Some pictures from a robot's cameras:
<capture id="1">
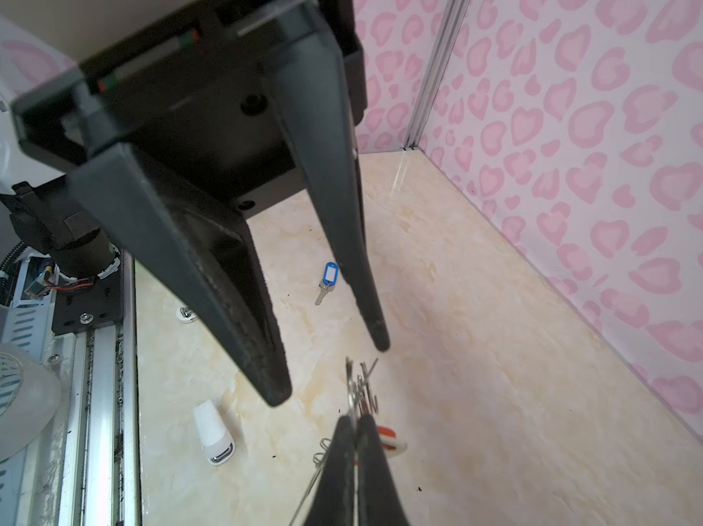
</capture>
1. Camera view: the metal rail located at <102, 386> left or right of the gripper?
Left
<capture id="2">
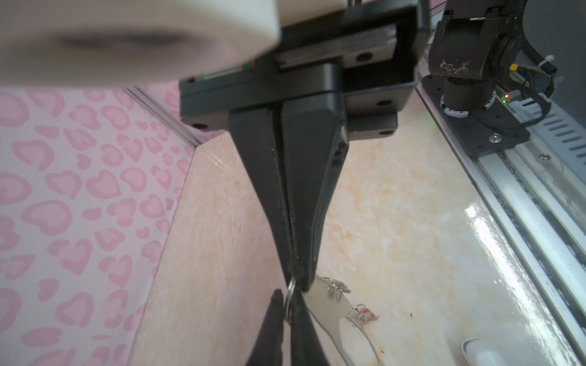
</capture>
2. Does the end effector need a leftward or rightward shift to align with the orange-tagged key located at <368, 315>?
Right
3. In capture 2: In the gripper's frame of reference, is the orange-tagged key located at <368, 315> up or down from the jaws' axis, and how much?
19.2 cm down
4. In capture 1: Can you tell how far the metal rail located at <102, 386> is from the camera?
About 34.1 cm
